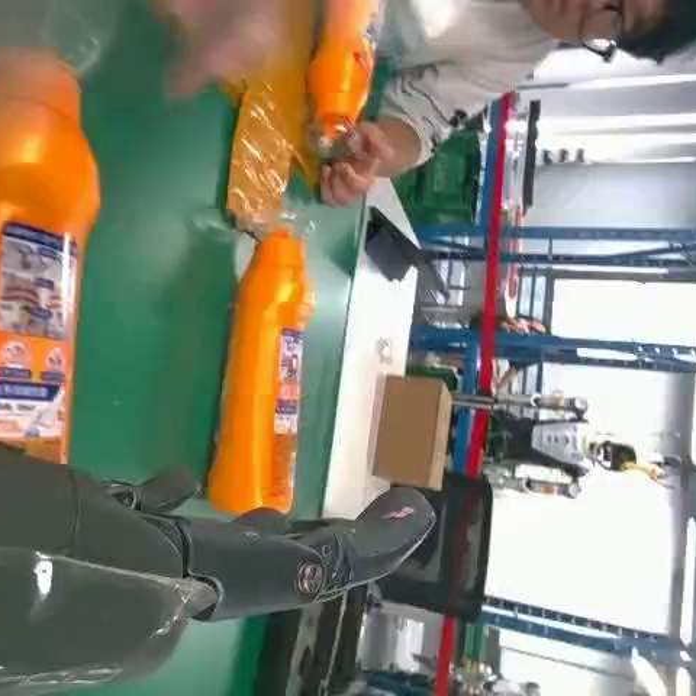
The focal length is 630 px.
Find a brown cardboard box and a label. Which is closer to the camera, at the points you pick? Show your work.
Brown cardboard box: at (416, 406), depth: about 125.9 cm
Label: at (36, 245), depth: about 29.1 cm
Comparison: 29.1 < 125.9
Closer to the camera: label
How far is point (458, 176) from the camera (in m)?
2.671
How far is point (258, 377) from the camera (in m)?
0.559
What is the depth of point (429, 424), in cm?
125.0
